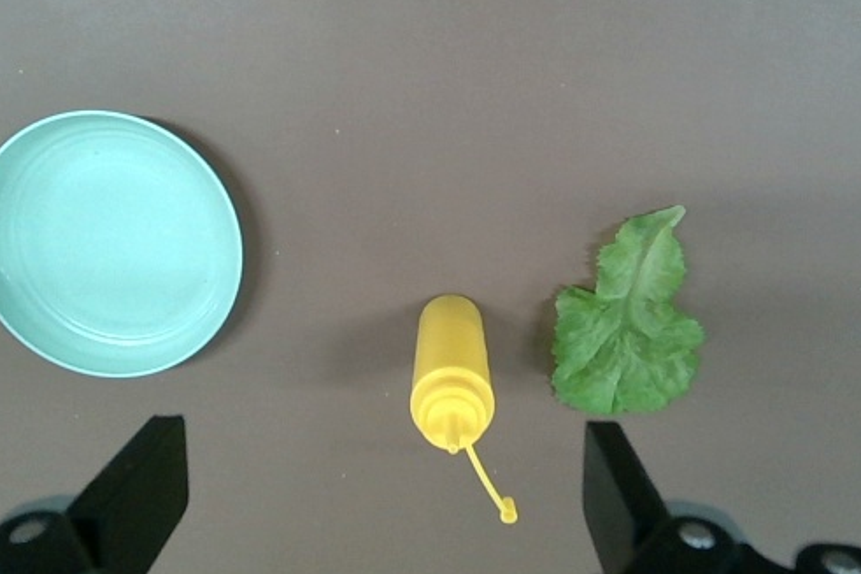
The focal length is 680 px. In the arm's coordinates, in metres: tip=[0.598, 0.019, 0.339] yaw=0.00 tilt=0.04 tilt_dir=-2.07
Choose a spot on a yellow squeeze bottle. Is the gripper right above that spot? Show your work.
Yellow squeeze bottle: at (453, 392)
Going straight down, the gripper lands at: (425, 200)
Gap right in the picture ~ 0.017 m
Gap up in the picture ~ -0.083 m
Picture right, in the arm's axes = (cos(yaw), sin(yaw)) = (cos(0.00), sin(0.00)) = (1.000, 0.000)
Picture up, in the arm's axes = (-sin(yaw), cos(yaw)) = (0.000, 1.000)
Move = gap right * picture right + gap up * picture up = 0.017 * (1.000, 0.000) + (-0.083) * (0.000, 1.000) = (0.017, -0.083) m
Goal = tip + move = (0.598, 0.019) + (0.017, -0.083) = (0.615, -0.064) m
Length of the move = sqrt(0.017**2 + (-0.083)**2) = 0.085 m
Lined up (within 0.02 m)? 0.085 >= 0.02, so no
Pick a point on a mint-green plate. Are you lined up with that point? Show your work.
Mint-green plate: at (106, 246)
Going straight down, the gripper lands at: (425, 200)
Gap right in the picture ~ -0.240 m
Gap up in the picture ~ -0.032 m
Picture right, in the arm's axes = (cos(yaw), sin(yaw)) = (cos(0.00), sin(0.00)) = (1.000, 0.000)
Picture up, in the arm's axes = (-sin(yaw), cos(yaw)) = (0.000, 1.000)
Move = gap right * picture right + gap up * picture up = -0.240 * (1.000, 0.000) + (-0.032) * (0.000, 1.000) = (-0.240, -0.032) m
Goal = tip + move = (0.598, 0.019) + (-0.240, -0.032) = (0.358, -0.013) m
Length of the move = sqrt((-0.240)**2 + (-0.032)**2) = 0.242 m
Lined up (within 0.02 m)? 0.242 >= 0.02, so no
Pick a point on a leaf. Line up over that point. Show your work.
Leaf: at (625, 348)
Going straight down, the gripper lands at: (425, 200)
Gap right in the picture ~ 0.147 m
Gap up in the picture ~ -0.112 m
Picture right, in the arm's axes = (cos(yaw), sin(yaw)) = (cos(0.00), sin(0.00)) = (1.000, 0.000)
Picture up, in the arm's axes = (-sin(yaw), cos(yaw)) = (0.000, 1.000)
Move = gap right * picture right + gap up * picture up = 0.147 * (1.000, 0.000) + (-0.112) * (0.000, 1.000) = (0.147, -0.112) m
Goal = tip + move = (0.598, 0.019) + (0.147, -0.112) = (0.745, -0.093) m
Length of the move = sqrt(0.147**2 + (-0.112)**2) = 0.185 m
Already lined up (within 0.02 m)? 0.185 >= 0.02, so no
